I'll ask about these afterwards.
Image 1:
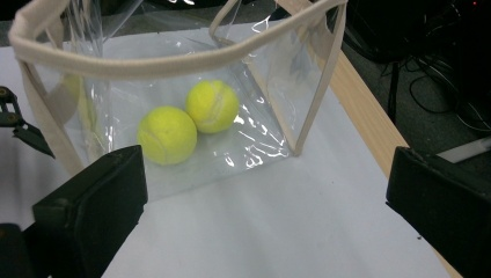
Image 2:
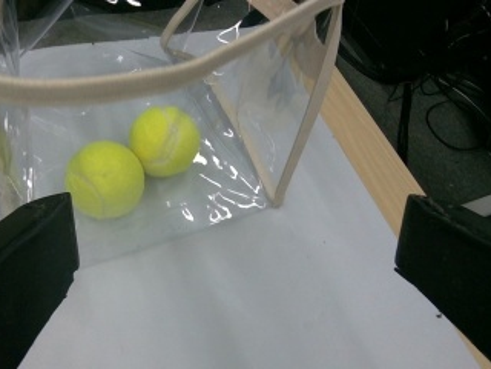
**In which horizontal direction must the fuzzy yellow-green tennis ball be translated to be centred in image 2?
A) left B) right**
B) right

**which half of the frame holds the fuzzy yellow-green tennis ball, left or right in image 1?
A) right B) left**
B) left

